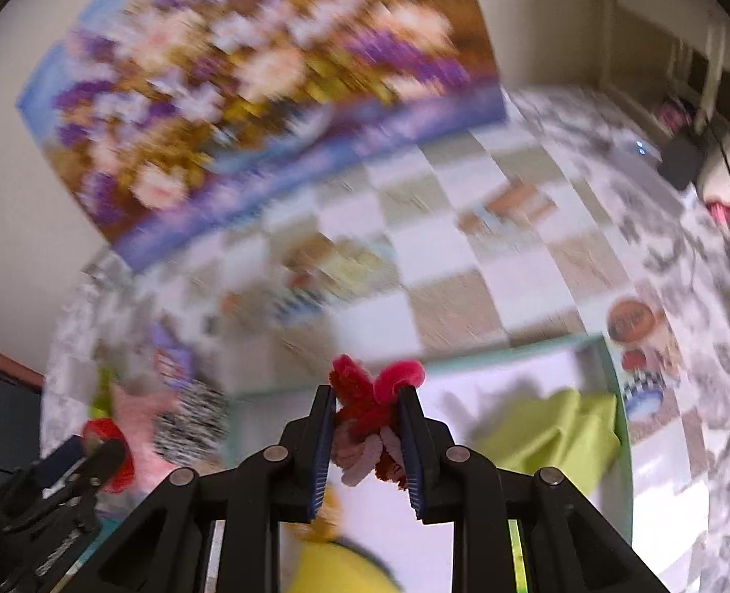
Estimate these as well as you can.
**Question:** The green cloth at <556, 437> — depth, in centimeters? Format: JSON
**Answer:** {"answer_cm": 14.3}

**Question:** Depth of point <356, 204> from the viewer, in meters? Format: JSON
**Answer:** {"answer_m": 0.318}

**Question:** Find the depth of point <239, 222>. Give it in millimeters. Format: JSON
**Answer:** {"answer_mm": 371}

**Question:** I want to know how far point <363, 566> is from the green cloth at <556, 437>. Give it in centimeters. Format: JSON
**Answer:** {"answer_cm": 15.2}

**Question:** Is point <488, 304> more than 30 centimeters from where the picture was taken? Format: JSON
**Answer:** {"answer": false}

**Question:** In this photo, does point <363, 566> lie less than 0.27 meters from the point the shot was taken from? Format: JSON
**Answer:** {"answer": true}

